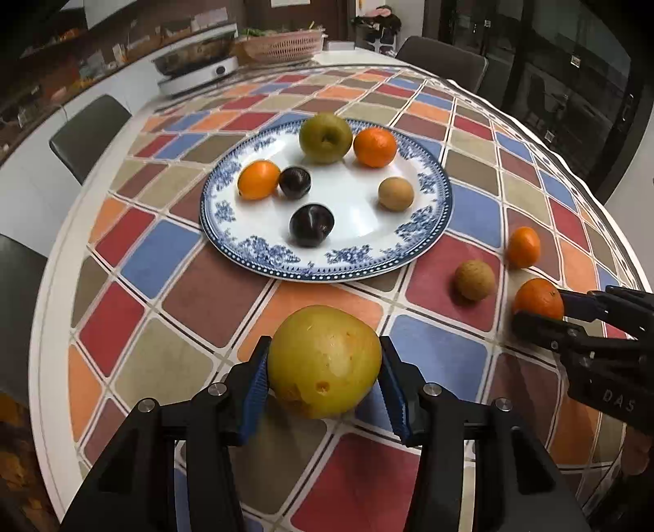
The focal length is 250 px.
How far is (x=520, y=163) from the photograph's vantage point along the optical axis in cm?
24.2

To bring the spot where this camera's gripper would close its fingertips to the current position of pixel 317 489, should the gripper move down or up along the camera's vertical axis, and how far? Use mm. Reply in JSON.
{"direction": "down", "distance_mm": 74}

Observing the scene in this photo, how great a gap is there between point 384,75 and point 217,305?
1.908 ft

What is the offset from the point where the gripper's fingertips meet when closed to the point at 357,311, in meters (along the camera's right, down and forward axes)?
(0.019, -0.015, 0.017)

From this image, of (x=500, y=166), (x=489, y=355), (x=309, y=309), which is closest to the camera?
(x=309, y=309)

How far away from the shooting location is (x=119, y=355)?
0.13 meters

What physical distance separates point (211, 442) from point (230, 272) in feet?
0.42

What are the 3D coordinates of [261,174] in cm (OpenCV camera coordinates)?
(-4.9, -8.0, 17.9)

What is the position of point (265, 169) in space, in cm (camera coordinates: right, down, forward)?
(-4.6, -8.5, 18.0)

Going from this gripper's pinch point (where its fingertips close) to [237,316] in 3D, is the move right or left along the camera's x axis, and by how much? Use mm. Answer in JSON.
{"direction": "left", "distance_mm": 54}

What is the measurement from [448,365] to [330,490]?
0.314 feet

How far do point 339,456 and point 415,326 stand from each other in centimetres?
8.5

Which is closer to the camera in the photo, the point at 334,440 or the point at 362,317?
the point at 334,440

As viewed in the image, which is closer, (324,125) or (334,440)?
(334,440)

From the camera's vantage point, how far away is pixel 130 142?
0.33 m

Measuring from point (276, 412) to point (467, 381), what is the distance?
0.11 meters

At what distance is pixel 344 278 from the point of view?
143 mm

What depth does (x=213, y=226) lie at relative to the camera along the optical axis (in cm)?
17.1

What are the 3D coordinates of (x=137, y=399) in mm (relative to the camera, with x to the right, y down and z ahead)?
(-124, 80, 118)

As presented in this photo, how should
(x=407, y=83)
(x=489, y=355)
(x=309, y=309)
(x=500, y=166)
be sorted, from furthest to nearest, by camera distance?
(x=407, y=83), (x=500, y=166), (x=489, y=355), (x=309, y=309)

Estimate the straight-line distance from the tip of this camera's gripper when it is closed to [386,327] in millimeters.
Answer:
38

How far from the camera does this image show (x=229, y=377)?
0.08 meters

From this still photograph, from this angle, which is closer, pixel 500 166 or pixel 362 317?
pixel 362 317

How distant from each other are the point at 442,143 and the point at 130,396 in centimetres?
38.8

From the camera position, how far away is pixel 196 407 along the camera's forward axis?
63mm

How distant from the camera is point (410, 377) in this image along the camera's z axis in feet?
0.27

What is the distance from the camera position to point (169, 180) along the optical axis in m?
0.23
